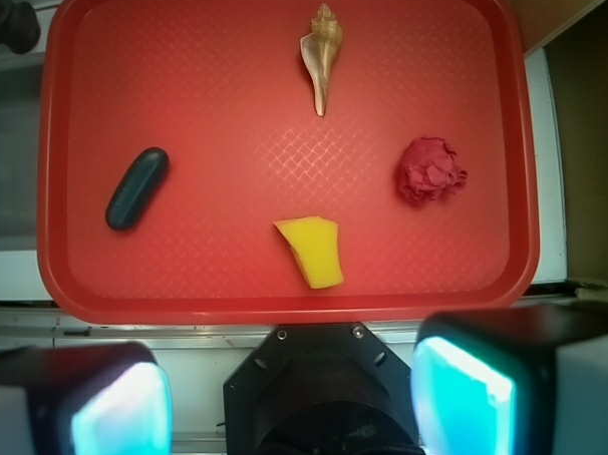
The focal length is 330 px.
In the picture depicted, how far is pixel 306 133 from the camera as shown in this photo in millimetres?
287

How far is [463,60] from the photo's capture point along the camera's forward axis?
0.299m

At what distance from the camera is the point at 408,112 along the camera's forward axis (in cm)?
29.4

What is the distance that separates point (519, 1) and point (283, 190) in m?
0.279

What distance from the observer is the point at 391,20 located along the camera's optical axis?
29.7 cm

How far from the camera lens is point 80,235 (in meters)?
0.270

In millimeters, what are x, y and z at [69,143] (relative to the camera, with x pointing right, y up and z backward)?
(-206, 74, -274)

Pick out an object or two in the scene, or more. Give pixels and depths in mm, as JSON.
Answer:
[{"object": "crumpled red ball", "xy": [429, 169], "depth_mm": 254}, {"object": "pale seashell", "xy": [321, 55], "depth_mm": 276}, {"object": "yellow sponge wedge", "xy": [311, 250], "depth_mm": 251}, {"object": "red tray", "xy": [53, 185], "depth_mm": 262}, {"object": "plastic pickle", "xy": [136, 188], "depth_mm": 256}]

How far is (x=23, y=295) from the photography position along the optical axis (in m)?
0.280

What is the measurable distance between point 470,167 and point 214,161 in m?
0.225

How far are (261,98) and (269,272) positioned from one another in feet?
0.493

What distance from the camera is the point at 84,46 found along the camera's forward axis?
28.1 cm

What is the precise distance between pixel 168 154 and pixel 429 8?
275 millimetres

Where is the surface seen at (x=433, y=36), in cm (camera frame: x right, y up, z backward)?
(12.0, 17.6, -29.8)

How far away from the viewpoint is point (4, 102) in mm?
293
